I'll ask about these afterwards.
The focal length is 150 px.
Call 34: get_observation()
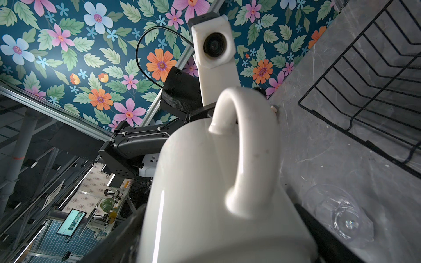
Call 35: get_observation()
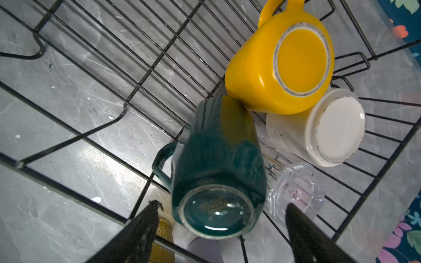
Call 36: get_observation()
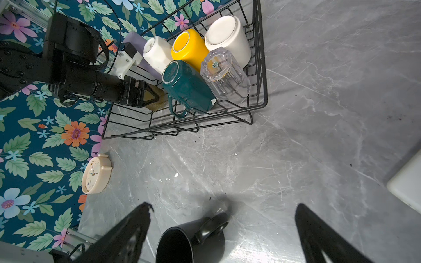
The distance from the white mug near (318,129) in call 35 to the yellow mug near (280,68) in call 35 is 0.079 m.
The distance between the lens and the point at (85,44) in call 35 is 0.186 m.
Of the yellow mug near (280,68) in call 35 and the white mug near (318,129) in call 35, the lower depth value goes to the yellow mug.
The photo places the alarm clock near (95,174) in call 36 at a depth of 0.548 m.
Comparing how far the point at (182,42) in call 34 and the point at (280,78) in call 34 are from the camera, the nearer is the point at (182,42) in call 34.
